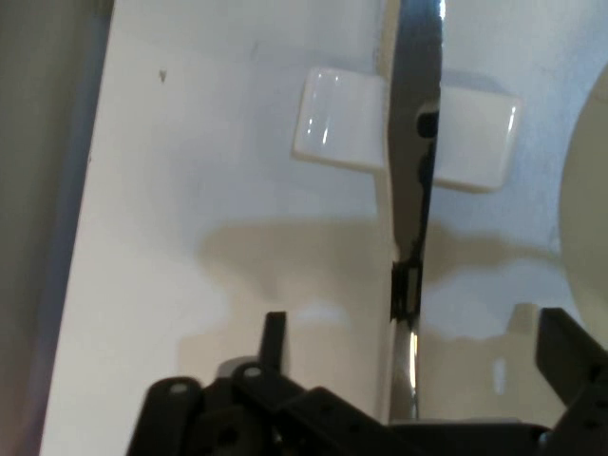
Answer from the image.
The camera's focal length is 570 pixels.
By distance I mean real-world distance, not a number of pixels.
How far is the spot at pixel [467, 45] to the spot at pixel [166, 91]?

Roughly 0.117 m

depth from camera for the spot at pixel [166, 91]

Roughly 0.233 m

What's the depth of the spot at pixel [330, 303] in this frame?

Roughly 0.223 m

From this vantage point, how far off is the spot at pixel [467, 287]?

Roughly 0.210 m

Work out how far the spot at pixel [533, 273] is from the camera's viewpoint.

Roughly 0.205 m

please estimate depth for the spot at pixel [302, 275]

Roughly 0.225 m

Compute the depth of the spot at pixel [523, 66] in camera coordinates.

Roughly 0.202 m

